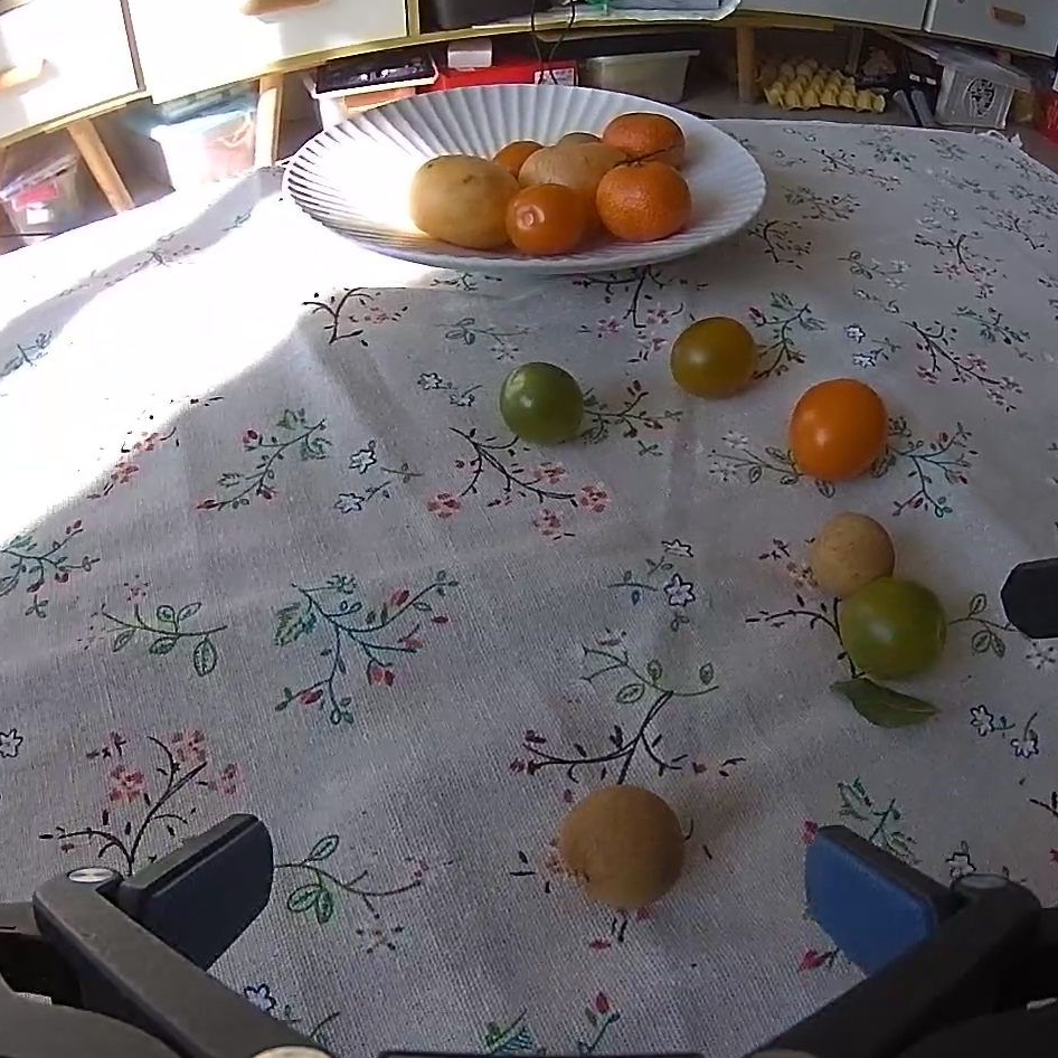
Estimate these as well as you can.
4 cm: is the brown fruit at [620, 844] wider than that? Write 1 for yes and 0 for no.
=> 0
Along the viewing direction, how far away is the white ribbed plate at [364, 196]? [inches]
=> approx. 12.8 in
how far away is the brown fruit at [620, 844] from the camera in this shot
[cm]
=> approx. 16.7 cm
